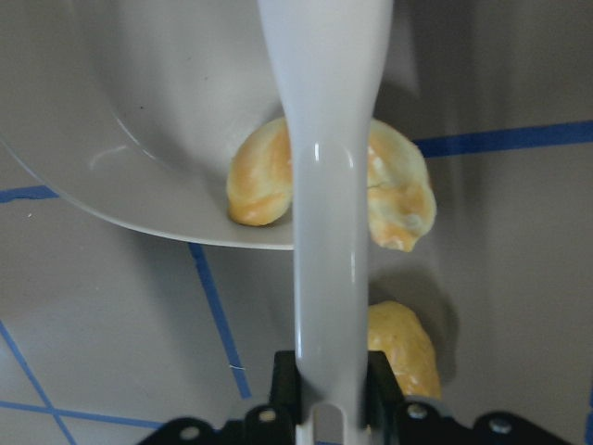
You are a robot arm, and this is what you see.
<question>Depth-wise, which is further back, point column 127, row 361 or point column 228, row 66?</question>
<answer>Comparing point column 127, row 361 with point column 228, row 66, the object at greater depth is point column 127, row 361.</answer>
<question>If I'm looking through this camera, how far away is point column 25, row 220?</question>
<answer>Along the camera's viewing axis, point column 25, row 220 is 31.5 centimetres out.</answer>
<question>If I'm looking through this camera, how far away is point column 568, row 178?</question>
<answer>Point column 568, row 178 appears at a camera distance of 20.0 centimetres.</answer>
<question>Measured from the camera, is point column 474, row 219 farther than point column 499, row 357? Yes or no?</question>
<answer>no</answer>
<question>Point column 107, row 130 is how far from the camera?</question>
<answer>Measured from the camera, point column 107, row 130 is 24.3 centimetres away.</answer>
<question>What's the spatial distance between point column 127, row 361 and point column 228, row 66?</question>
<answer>The estimated distance from point column 228, row 66 to point column 127, row 361 is 27.1 centimetres.</answer>
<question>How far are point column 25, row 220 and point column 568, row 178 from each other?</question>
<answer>Measured point to point, point column 25, row 220 and point column 568, row 178 are 34.9 centimetres apart.</answer>
